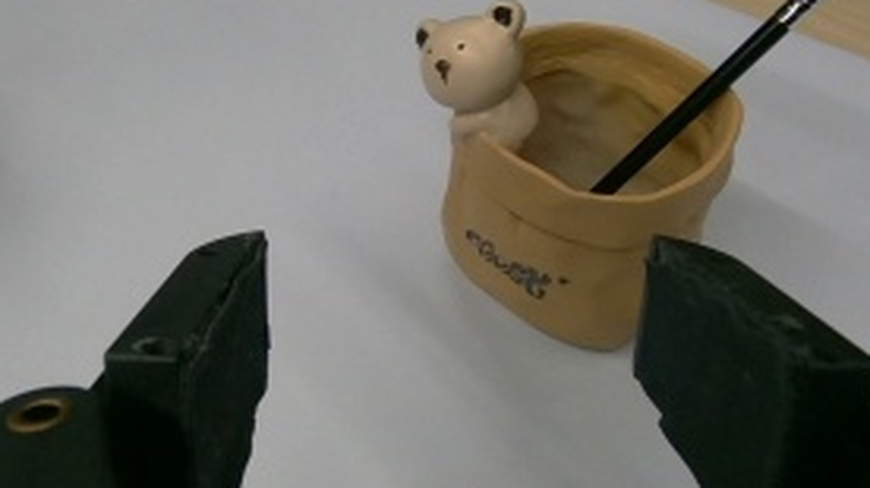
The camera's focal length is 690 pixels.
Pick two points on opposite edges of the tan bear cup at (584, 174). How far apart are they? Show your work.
True size ≈ 9.2 cm
Edge pixels: (502, 302), (666, 48)
Size in pixels = √((666 − 502)² + (302 − 48)²) = 302 px
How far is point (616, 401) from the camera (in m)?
0.211
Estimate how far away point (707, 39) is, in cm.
31.1
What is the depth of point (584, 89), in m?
0.222
